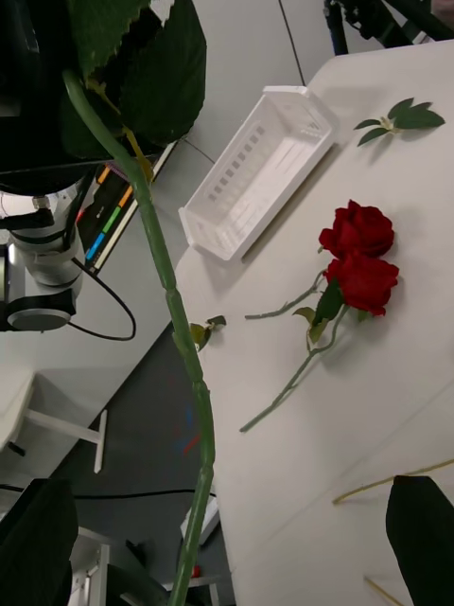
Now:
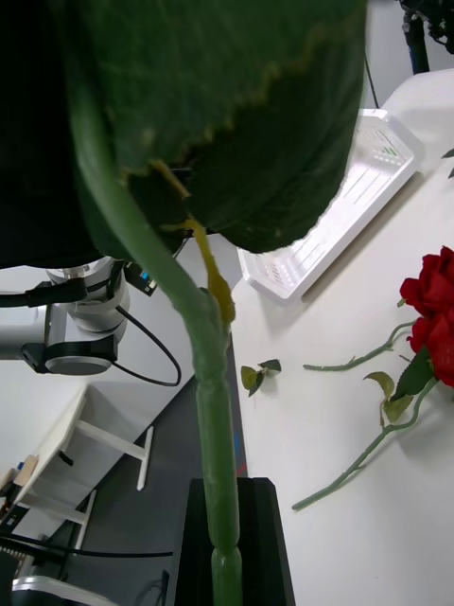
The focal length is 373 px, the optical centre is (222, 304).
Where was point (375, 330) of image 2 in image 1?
[303, 278]
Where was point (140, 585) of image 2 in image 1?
hidden
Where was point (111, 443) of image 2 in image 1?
[64, 430]
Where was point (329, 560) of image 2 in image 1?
[271, 461]
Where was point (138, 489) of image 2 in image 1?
[95, 471]
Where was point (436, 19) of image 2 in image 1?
[350, 6]
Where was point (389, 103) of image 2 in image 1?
[313, 82]
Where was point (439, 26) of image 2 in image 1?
[353, 13]
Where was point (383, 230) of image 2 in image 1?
[309, 195]
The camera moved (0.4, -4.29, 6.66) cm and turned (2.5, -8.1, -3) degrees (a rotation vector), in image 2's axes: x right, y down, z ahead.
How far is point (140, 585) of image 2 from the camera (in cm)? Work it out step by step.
In image 1: hidden, so can't triangulate
Estimated depth: about 201.7 cm
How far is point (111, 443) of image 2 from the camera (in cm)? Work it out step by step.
In image 1: (64, 430)
Lens distortion: small
With the camera's turn undone = (64, 430) rotated by (-2.5, 8.1, 3) degrees = (115, 435)
Parallax in y = 435 - 443 = -8 px, too small to triangulate
Estimated depth: about 293.6 cm
